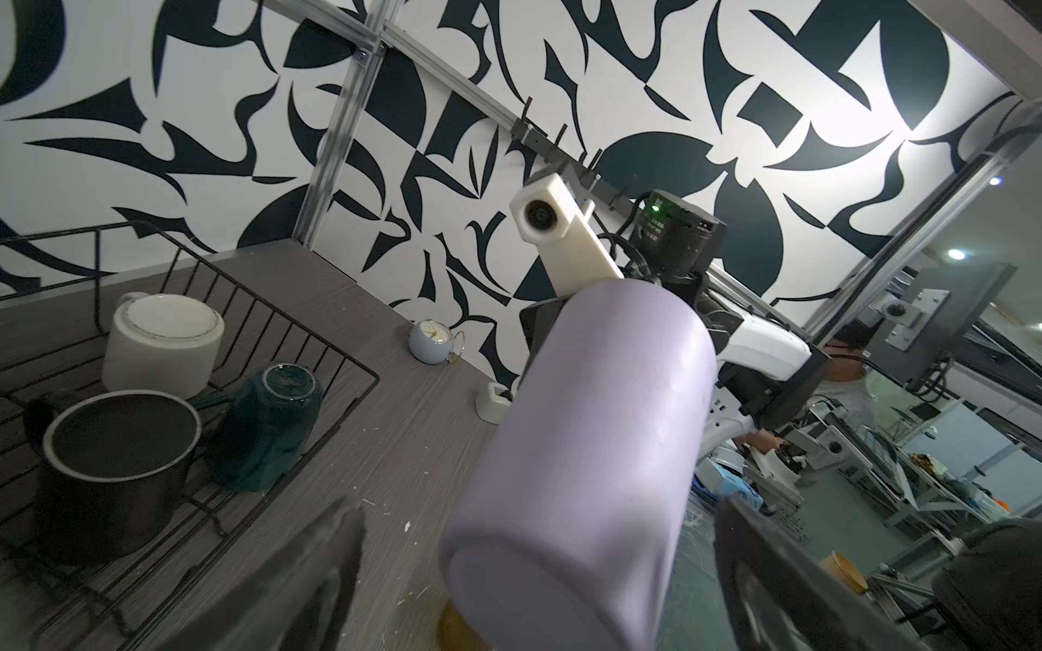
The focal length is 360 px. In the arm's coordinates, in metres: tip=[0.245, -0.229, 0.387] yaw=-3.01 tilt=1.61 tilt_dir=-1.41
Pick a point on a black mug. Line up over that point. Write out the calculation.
Black mug: at (113, 451)
Going straight down, the gripper lands at: (529, 523)
Gap right in the image ≈ -0.204 m
Gap up in the image ≈ 0.137 m
Image right, in the arm's axes = (cos(yaw), sin(yaw)) = (cos(-3.01), sin(-3.01)) = (-0.991, -0.131)
Image up, in the arm's axes = (-sin(yaw), cos(yaw)) = (0.131, -0.991)
Move = gap right · image right + gap up · image up = -0.204 · (-0.991, -0.131) + 0.137 · (0.131, -0.991) = (0.220, -0.109) m
New position = tip + move = (0.245, -0.229) + (0.220, -0.109) = (0.465, -0.338) m
Distance to move = √(0.220² + (-0.109)²) = 0.246 m
Lined up to begin with (within 0.02 m)? 0.246 ≥ 0.02, so no
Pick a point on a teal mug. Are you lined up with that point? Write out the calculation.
Teal mug: at (270, 416)
Going straight down, the gripper lands at: (529, 523)
Gap right in the image ≈ -0.141 m
Gap up in the image ≈ 0.211 m
Image right, in the arm's axes = (cos(yaw), sin(yaw)) = (cos(-3.01), sin(-3.01)) = (-0.991, -0.131)
Image up, in the arm's axes = (-sin(yaw), cos(yaw)) = (0.131, -0.991)
Move = gap right · image right + gap up · image up = -0.141 · (-0.991, -0.131) + 0.211 · (0.131, -0.991) = (0.167, -0.191) m
New position = tip + move = (0.245, -0.229) + (0.167, -0.191) = (0.412, -0.420) m
Distance to move = √(0.167² + (-0.191)²) = 0.254 m
Lined up (within 0.02 m)? 0.254 ≥ 0.02, so no
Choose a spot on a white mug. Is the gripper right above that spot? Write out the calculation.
White mug: at (163, 343)
Going straight down, the gripper lands at: (529, 523)
Gap right in the image ≈ -0.266 m
Gap up in the image ≈ 0.251 m
Image right, in the arm's axes = (cos(yaw), sin(yaw)) = (cos(-3.01), sin(-3.01)) = (-0.991, -0.131)
Image up, in the arm's axes = (-sin(yaw), cos(yaw)) = (0.131, -0.991)
Move = gap right · image right + gap up · image up = -0.266 · (-0.991, -0.131) + 0.251 · (0.131, -0.991) = (0.296, -0.214) m
New position = tip + move = (0.245, -0.229) + (0.296, -0.214) = (0.541, -0.443) m
Distance to move = √(0.296² + (-0.214)²) = 0.365 m
Lined up (within 0.02 m)? 0.365 ≥ 0.02, so no
